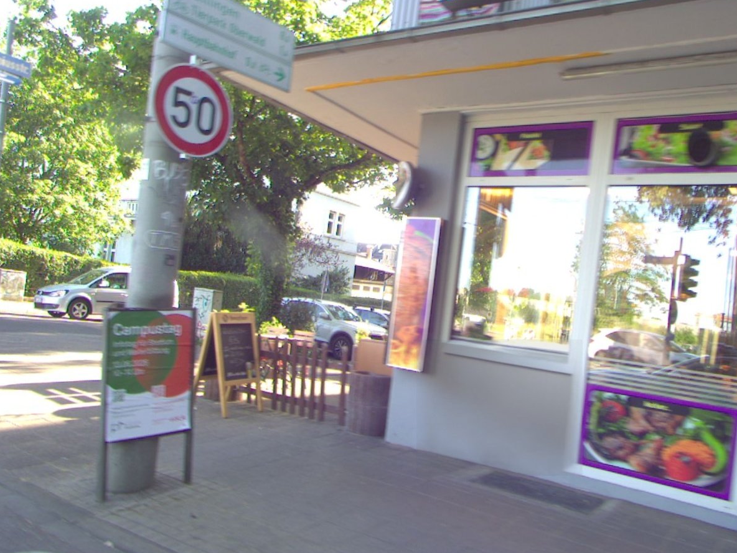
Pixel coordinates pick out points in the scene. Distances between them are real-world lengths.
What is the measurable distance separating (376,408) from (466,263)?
1715 mm

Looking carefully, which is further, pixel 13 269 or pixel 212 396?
pixel 13 269

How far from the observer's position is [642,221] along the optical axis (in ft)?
27.2

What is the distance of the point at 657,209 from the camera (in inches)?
322

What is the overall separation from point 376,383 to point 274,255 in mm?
9440

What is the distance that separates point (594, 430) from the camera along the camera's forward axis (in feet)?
16.1

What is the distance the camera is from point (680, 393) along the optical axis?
460cm

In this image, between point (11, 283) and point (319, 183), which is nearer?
point (319, 183)

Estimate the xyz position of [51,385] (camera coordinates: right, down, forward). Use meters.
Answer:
(-3.99, 1.33, 7.92)

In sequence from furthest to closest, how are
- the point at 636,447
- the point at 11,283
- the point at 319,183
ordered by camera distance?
the point at 11,283, the point at 319,183, the point at 636,447

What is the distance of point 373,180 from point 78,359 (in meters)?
7.39

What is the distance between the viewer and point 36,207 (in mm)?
23358

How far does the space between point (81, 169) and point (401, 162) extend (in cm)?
2133

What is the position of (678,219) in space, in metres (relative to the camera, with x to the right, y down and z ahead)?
(4.13, -0.73, 8.02)

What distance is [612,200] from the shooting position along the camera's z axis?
203 inches

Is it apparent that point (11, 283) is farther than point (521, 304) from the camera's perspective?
Yes

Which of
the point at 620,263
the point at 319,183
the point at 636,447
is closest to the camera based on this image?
the point at 636,447

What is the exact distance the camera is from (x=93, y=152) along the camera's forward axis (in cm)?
2740

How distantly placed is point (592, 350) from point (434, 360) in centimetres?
148

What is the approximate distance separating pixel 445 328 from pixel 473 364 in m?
0.46

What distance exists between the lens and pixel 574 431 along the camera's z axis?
5062mm

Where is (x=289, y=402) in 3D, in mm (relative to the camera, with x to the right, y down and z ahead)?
(-920, 1428, 7178)

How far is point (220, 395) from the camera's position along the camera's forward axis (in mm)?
7633
